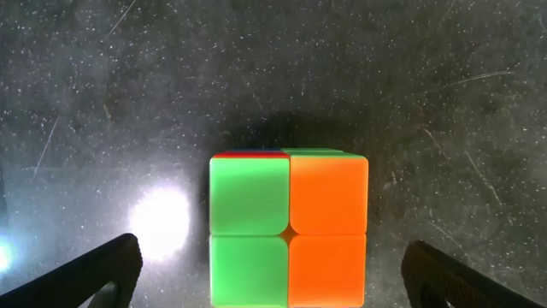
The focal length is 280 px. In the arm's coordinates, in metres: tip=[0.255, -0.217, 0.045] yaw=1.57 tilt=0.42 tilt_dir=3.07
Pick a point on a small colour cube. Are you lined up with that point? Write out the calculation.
Small colour cube: at (289, 227)
Where the gripper would land: (273, 242)
Offset right in the image ~ 0.005 m
Offset up in the image ~ 0.008 m
Image right, in the arm's axes = (cos(yaw), sin(yaw)) = (cos(1.57), sin(1.57)) = (0.001, 1.000)
Image up, in the arm's axes = (-sin(yaw), cos(yaw)) = (-1.000, 0.001)
Move = offset right * image right + offset up * image up = 0.005 * (0.001, 1.000) + 0.008 * (-1.000, 0.001) = (-0.008, 0.005) m
Goal = tip + move = (0.255, -0.217) + (-0.008, 0.005) = (0.247, -0.212) m
Distance to move = sqrt((-0.008)**2 + 0.005**2) = 0.009 m
Lined up (within 0.02 m)? 0.009 < 0.02, so yes
